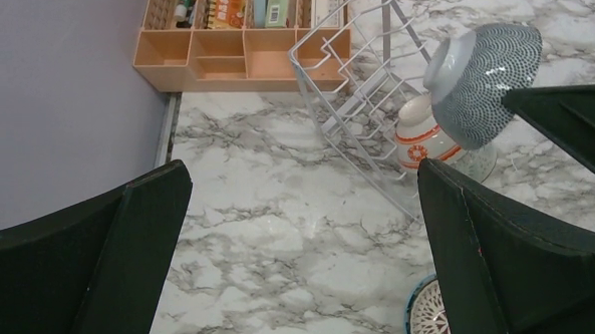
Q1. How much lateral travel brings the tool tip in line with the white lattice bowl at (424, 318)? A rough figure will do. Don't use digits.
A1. right thirteen centimetres

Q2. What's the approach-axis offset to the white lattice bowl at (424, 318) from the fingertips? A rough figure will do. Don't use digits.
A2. four centimetres

